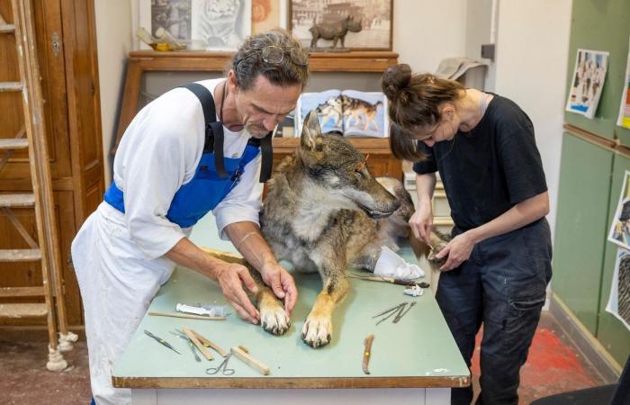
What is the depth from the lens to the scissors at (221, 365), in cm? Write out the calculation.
Opposite edges: (207, 373), (231, 355)
Actual size parallel to the image plane ≈ 8.0 cm
Size in pixels = √((231 - 207)² + (373 - 355)²) = 30 px
Focal length ≈ 670 px
Distance = focal length · actual size / size in pixels = 670 · 8.0 / 30 = 178.7 cm
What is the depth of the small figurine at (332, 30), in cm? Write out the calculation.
Opposite edges: (311, 40), (362, 28)
Actual size parallel to the image plane ≈ 36.6 cm
Size in pixels = √((362 - 311)² + (40 - 28)²) = 52 px
Distance = focal length · actual size / size in pixels = 670 · 36.6 / 52 = 471.6 cm
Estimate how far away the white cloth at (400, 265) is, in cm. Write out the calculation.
Opposite edges: (377, 259), (423, 277)
Actual size parallel to the image plane ≈ 18.1 cm
Size in pixels = √((423 - 377)² + (277 - 259)²) = 49 px
Distance = focal length · actual size / size in pixels = 670 · 18.1 / 49 = 247.5 cm
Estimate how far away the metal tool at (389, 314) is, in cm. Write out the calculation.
Opposite edges: (376, 322), (408, 304)
Actual size parallel to the image plane ≈ 11.3 cm
Size in pixels = √((408 - 376)² + (322 - 304)²) = 37 px
Distance = focal length · actual size / size in pixels = 670 · 11.3 / 37 = 204.6 cm
